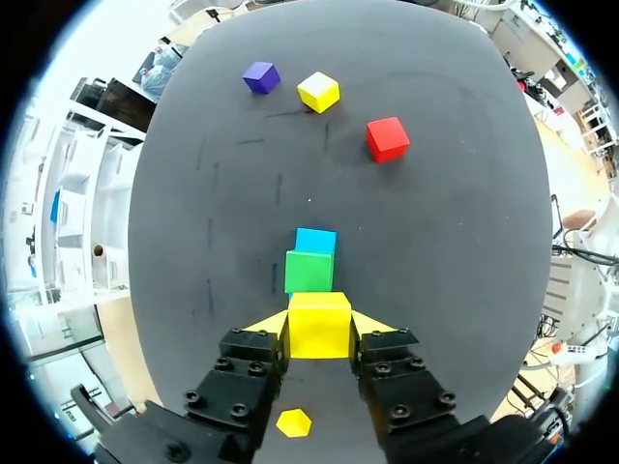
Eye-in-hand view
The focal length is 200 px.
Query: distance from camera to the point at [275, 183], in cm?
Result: 19.9 cm
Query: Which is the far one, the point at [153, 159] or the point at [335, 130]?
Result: the point at [153, 159]
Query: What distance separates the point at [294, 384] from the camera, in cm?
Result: 19.4 cm
